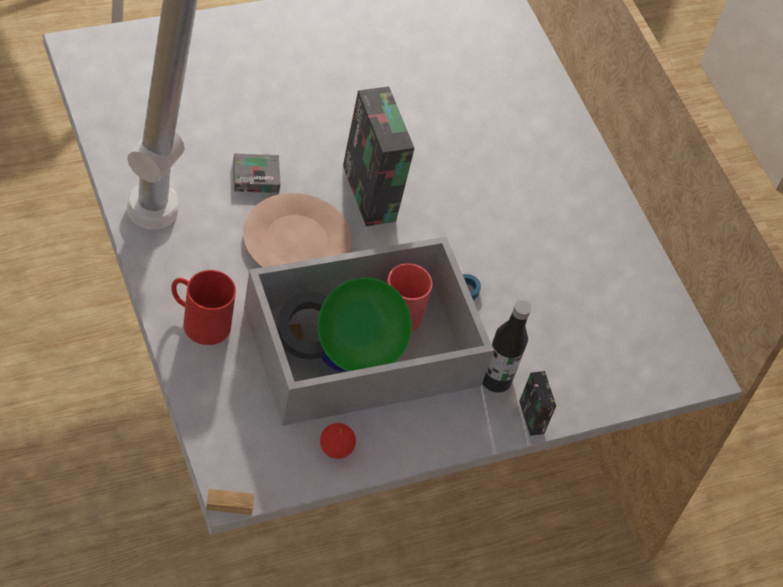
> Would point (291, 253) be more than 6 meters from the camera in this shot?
No
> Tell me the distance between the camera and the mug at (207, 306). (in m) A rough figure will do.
3.1 meters
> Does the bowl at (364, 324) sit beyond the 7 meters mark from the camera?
No
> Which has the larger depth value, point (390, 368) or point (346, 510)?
Point (346, 510)
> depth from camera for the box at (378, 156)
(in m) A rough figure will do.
3.2 meters
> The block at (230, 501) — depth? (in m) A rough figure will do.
2.9 meters
